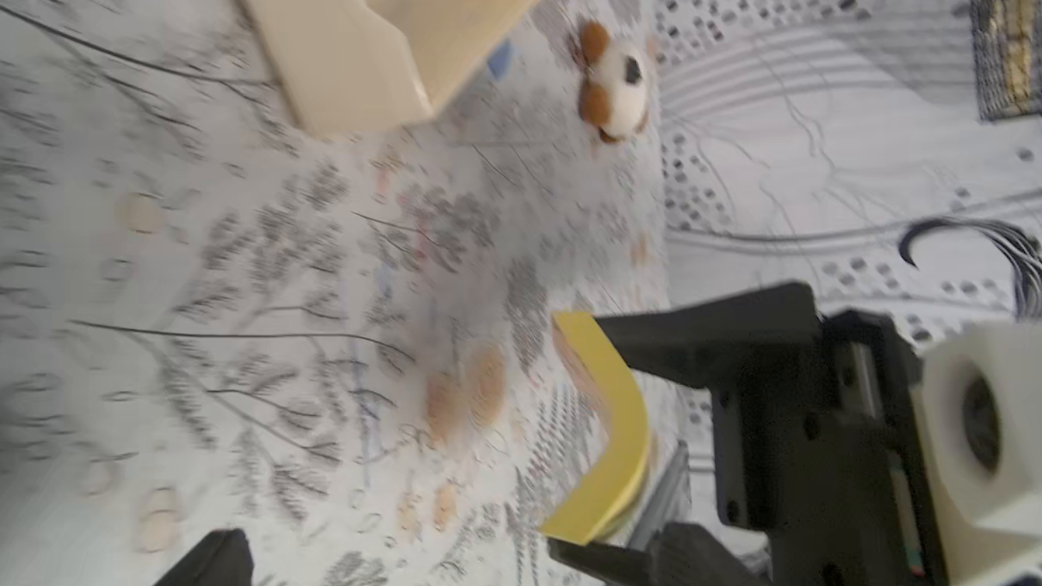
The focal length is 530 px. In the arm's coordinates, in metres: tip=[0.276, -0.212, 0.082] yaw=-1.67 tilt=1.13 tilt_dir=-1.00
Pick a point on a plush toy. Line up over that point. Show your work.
Plush toy: pixel (616, 91)
Where the gripper would land: (198, 485)
Offset right in the image ≈ 0.311 m
Offset up in the image ≈ 0.204 m
Image right, in the arm's axes = (cos(yaw), sin(yaw)) = (cos(-1.67), sin(-1.67)) = (-0.099, -0.995)
Image up, in the arm's axes = (-sin(yaw), cos(yaw)) = (0.995, -0.099)
Move = offset right × image right + offset up × image up = 0.311 × (-0.099, -0.995) + 0.204 × (0.995, -0.099) = (0.172, -0.330) m
Goal = tip + move = (0.276, -0.212) + (0.172, -0.330) = (0.448, -0.542) m
Distance to move = √(0.172² + (-0.330)²) = 0.372 m
Lined up to begin with (within 0.02 m)? 0.372 ≥ 0.02, so no
